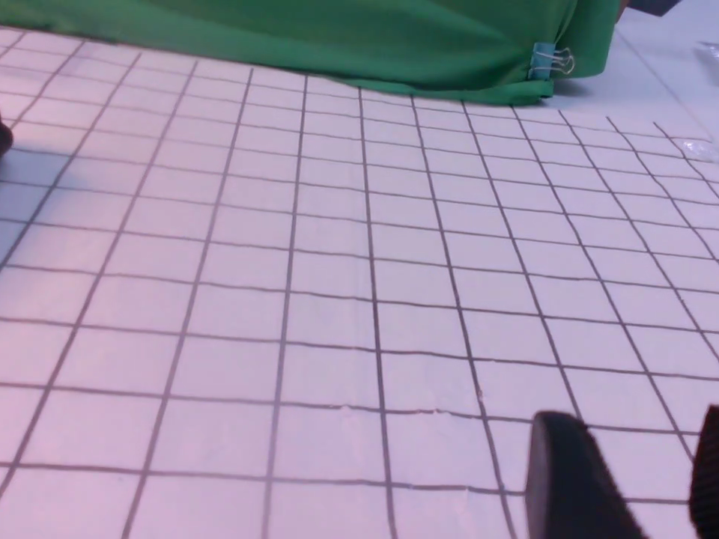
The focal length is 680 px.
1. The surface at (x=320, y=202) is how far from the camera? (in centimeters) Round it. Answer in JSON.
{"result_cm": 44}
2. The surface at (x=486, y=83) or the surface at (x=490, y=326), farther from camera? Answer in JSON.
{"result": "surface at (x=486, y=83)"}
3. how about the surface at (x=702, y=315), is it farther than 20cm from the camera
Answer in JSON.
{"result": true}
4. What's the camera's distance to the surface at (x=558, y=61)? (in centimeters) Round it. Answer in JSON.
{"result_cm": 63}
